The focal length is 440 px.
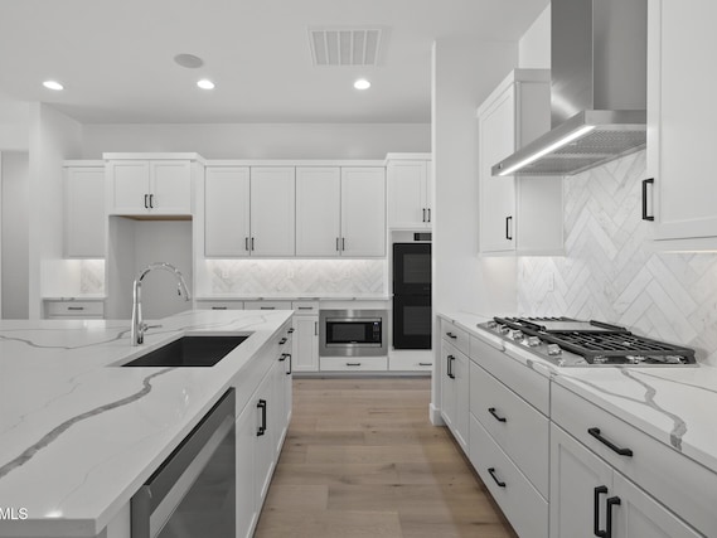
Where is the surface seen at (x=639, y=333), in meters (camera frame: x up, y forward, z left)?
(-0.30, 2.09, -1.30)

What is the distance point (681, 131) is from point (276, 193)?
13.8 feet

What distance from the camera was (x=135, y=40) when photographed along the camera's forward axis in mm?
3371

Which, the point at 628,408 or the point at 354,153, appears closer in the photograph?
the point at 628,408

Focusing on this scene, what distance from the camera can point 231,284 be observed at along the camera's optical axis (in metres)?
5.36

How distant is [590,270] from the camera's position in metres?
2.54

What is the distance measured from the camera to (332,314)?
16.0 ft

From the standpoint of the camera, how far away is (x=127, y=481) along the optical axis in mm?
661

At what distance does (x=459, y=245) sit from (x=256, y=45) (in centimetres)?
226

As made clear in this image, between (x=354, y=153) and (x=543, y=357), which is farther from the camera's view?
(x=354, y=153)

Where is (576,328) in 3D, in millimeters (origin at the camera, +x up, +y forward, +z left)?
(-306, 2325, -1123)

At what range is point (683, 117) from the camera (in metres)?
1.31

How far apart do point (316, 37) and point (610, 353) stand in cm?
298

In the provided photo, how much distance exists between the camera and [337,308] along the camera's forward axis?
4.87 metres

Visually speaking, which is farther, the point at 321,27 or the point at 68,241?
the point at 68,241

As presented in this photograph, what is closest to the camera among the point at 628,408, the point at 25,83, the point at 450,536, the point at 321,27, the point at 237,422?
the point at 628,408

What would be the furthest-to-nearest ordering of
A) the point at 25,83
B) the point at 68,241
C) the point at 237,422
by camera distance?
the point at 68,241, the point at 25,83, the point at 237,422

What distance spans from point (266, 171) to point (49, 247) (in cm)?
254

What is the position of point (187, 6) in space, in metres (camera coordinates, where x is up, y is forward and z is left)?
(1.77, 2.94, 1.16)

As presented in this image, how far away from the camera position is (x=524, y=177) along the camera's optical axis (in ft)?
9.31

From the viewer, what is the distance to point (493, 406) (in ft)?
7.25

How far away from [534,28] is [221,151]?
12.0ft

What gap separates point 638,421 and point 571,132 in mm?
1180
